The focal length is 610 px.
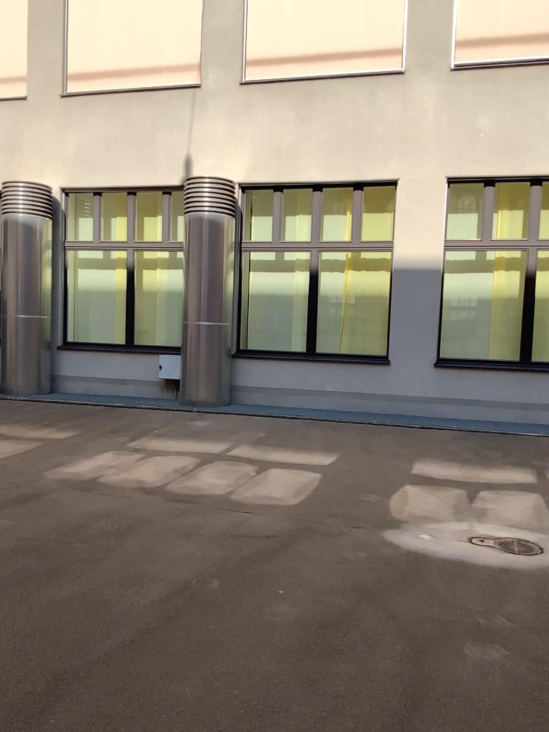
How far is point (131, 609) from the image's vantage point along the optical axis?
10.1 ft

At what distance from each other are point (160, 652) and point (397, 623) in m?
1.18

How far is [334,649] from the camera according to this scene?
2762mm

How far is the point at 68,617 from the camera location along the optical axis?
9.63ft

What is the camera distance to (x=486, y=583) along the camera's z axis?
11.9 ft

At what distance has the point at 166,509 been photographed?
4.68 metres

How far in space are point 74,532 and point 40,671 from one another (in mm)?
1684

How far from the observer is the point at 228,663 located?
8.54ft

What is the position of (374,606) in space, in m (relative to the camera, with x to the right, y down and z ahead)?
(0.53, 1.29, 3.23)

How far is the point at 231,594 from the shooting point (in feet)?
10.8

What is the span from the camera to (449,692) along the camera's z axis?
246 centimetres

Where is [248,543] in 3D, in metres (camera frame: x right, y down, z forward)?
(-0.18, 1.21, 4.10)

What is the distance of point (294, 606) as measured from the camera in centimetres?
319

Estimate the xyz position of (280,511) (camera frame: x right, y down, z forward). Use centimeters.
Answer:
(4, 117, 479)
